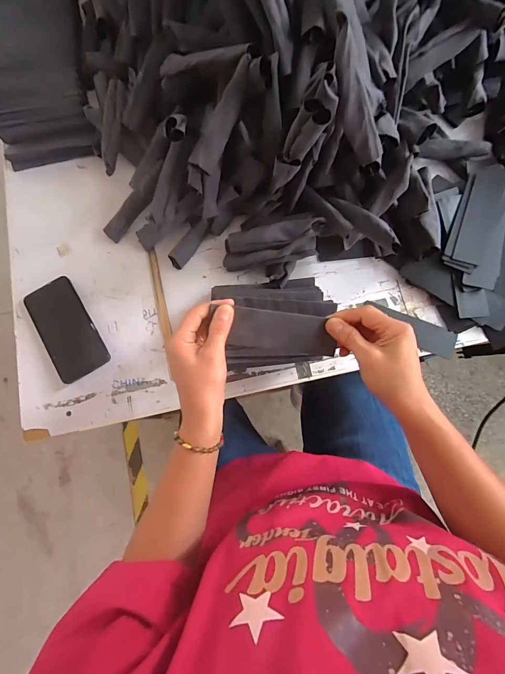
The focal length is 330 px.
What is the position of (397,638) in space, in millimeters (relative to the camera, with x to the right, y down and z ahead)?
(88, 184, 207)

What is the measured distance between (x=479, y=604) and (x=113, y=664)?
0.243 metres

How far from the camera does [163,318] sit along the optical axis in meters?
0.533

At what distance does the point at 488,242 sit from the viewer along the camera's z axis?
20.32 inches

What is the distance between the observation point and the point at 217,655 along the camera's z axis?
0.208 m

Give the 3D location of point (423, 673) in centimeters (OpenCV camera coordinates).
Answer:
(9.4, 18.5, 18.8)

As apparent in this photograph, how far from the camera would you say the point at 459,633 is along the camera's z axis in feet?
0.691

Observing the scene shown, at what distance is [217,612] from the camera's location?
0.767 ft

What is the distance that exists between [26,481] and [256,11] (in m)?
1.491

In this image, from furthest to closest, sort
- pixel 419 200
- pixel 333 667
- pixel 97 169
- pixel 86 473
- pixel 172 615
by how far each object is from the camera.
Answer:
pixel 86 473 > pixel 97 169 > pixel 419 200 > pixel 172 615 > pixel 333 667

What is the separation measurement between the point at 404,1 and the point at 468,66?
16.4 centimetres

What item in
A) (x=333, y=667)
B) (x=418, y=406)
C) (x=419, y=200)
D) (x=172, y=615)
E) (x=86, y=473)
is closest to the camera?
(x=333, y=667)

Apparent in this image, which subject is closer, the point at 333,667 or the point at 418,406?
the point at 333,667

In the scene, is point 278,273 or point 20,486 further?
point 20,486

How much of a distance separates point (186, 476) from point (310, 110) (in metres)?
0.399

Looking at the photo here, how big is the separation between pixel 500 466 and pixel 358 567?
1.502m

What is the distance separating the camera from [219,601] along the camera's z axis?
0.242 m

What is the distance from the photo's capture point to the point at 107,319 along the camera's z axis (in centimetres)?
53.5

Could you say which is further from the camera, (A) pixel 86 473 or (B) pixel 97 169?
(A) pixel 86 473

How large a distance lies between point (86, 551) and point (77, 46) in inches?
55.33

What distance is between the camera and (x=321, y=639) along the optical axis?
20.5cm

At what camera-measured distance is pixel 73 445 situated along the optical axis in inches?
47.45

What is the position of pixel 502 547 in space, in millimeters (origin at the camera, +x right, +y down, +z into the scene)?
(245, 206, 336)
